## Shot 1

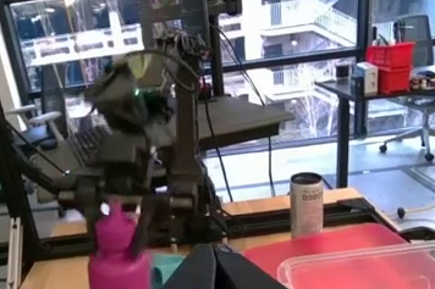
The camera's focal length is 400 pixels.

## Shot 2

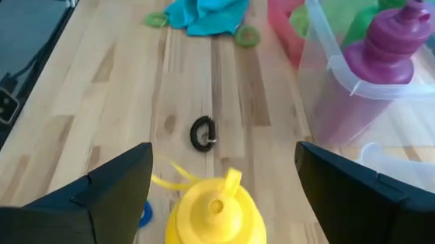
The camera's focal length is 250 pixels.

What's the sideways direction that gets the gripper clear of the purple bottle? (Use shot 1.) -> right
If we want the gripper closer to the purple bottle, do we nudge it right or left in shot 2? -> right
